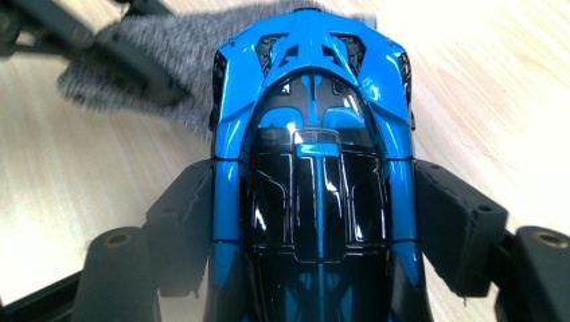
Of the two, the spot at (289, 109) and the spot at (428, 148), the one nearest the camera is the spot at (289, 109).
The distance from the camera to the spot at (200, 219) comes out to 7 centimeters.
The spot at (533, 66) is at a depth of 23 centimeters.
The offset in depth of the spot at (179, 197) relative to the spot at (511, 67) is -16 centimeters.
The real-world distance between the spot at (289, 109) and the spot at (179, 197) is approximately 4 centimeters.
